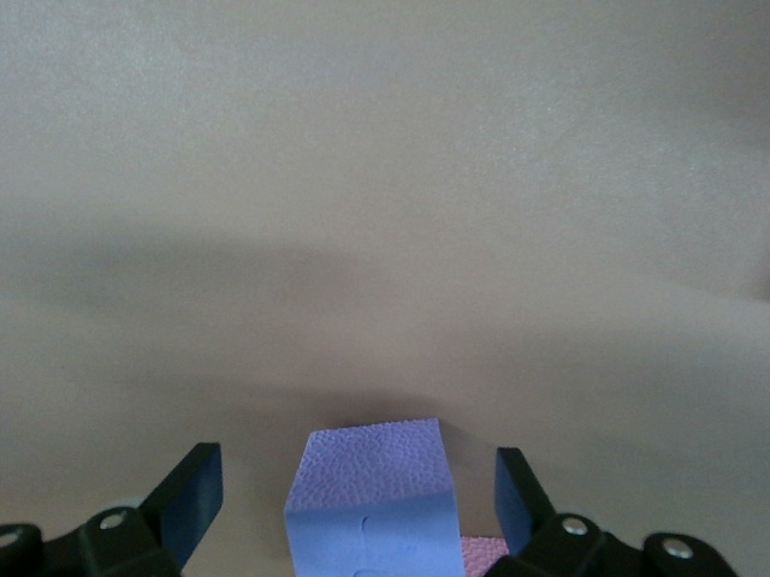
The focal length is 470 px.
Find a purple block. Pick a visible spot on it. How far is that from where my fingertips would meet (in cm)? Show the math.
Where the fingertips would meet: pixel (359, 469), depth ≈ 16.4 cm
Purple block: pixel (374, 491), depth ≈ 15.3 cm
Ahead = object depth − fingertip depth = 15.3 − 16.4 = -1.1 cm
Right of the fingertips ≈ 0.6 cm
Down from the fingertips ≈ 0.3 cm
Distance = √(ahead² + right² + down²) = √((-1.1)² + 0.6² + 0.3²) = 1.3 cm
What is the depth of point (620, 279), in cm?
19.7
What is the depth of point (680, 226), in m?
0.193
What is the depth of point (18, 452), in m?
0.213
